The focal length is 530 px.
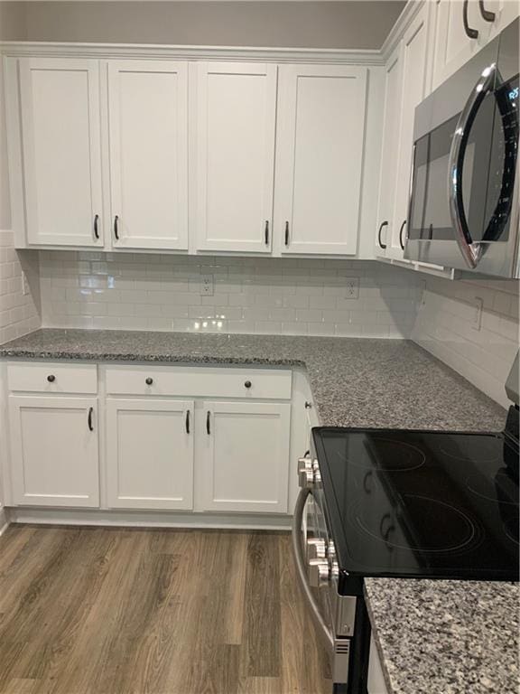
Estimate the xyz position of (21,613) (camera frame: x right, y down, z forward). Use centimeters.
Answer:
(-93, 104, 208)

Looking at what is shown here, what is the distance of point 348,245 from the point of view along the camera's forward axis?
2.70 meters

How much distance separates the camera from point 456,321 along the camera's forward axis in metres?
2.31

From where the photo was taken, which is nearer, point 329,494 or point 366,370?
point 329,494

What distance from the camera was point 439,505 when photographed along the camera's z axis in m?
1.15

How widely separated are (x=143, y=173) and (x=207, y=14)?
3.10ft

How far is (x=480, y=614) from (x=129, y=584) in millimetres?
1835

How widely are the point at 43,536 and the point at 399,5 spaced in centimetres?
327

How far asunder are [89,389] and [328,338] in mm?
1316

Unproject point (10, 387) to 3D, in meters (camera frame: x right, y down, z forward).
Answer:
(-1.21, 0.20, 2.59)

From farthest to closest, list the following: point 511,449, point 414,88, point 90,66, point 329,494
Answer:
point 90,66 → point 414,88 → point 511,449 → point 329,494

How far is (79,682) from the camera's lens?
1764mm

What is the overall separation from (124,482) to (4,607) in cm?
75

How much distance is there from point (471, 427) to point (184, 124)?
1.93 metres

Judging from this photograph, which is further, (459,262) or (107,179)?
(107,179)

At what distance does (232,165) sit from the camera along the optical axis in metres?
2.62

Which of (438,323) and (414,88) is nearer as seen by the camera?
(414,88)

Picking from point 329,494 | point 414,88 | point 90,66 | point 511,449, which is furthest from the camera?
point 90,66

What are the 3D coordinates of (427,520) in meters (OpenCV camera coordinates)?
(0.34, 0.35, 1.08)

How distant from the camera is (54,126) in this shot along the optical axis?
2607 millimetres

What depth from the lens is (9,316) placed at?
2.70 metres

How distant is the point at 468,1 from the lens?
139 cm

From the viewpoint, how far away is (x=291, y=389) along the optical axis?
8.39 ft
